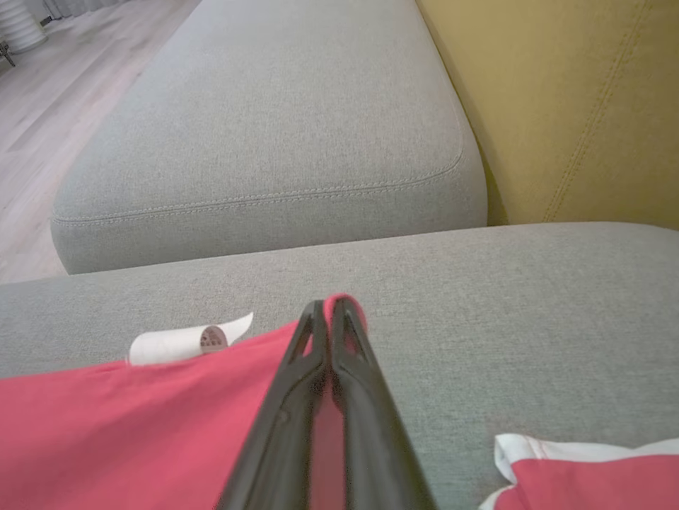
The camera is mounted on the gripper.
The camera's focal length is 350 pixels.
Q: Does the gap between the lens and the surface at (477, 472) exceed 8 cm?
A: Yes
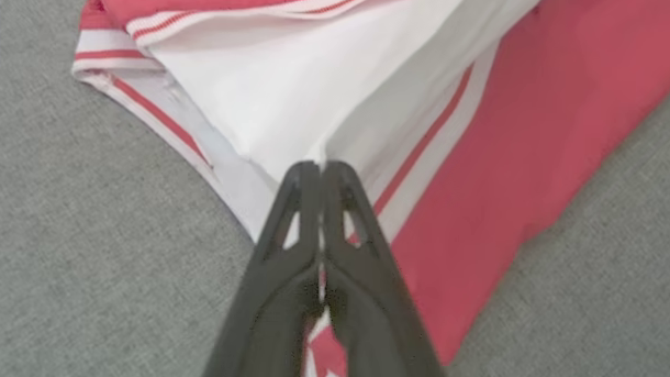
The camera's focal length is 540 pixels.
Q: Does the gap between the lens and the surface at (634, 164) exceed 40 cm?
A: No
